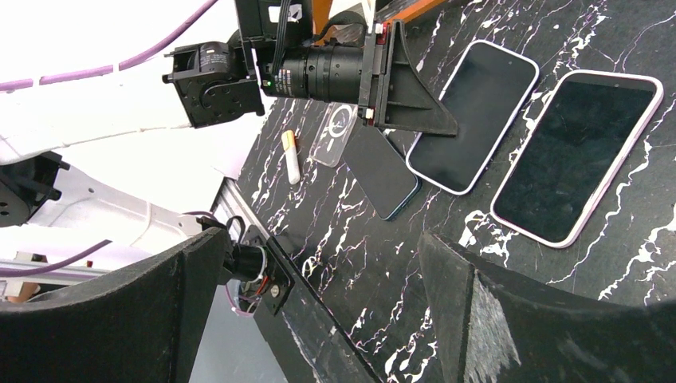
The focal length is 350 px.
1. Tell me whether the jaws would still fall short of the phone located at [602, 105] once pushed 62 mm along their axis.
Yep
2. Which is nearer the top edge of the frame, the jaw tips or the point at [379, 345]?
The jaw tips
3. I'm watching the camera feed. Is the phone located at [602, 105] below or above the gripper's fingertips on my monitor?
Above
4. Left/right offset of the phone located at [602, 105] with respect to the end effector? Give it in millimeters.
Right by 228 mm
